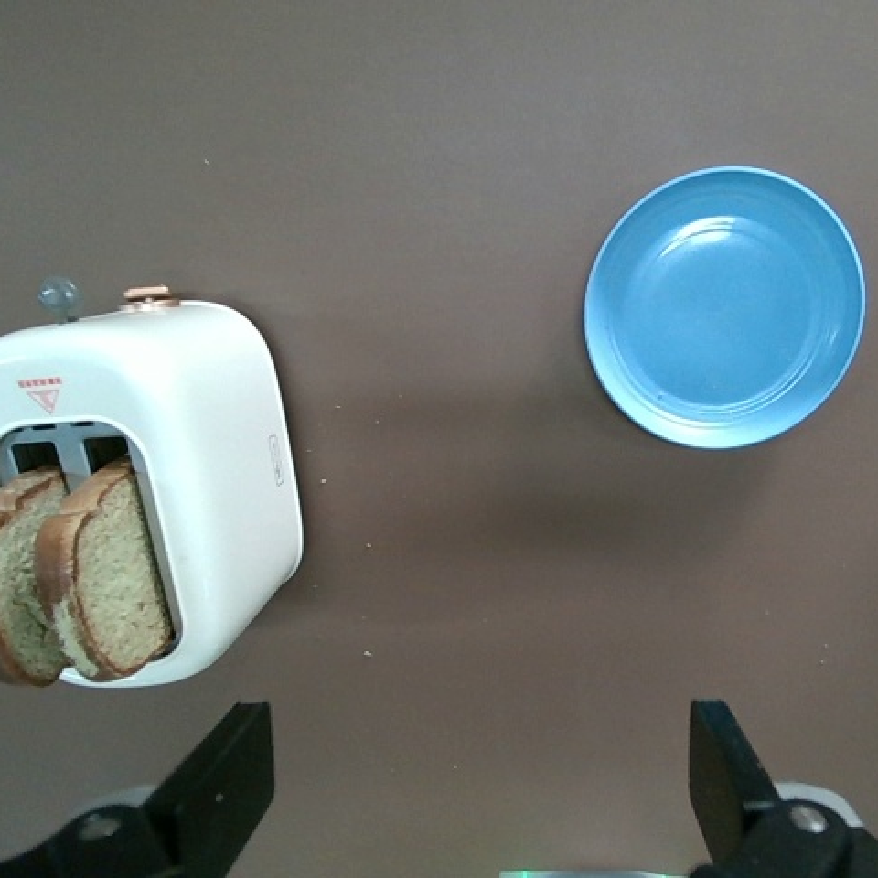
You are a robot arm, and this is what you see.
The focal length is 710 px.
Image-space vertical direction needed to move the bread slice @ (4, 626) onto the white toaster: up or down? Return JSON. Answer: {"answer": "up"}
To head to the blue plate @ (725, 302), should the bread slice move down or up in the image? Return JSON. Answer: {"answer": "up"}
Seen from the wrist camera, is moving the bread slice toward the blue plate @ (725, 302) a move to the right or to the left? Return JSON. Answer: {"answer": "right"}
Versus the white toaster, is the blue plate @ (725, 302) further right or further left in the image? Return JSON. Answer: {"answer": "right"}
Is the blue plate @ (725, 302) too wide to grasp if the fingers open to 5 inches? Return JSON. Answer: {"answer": true}
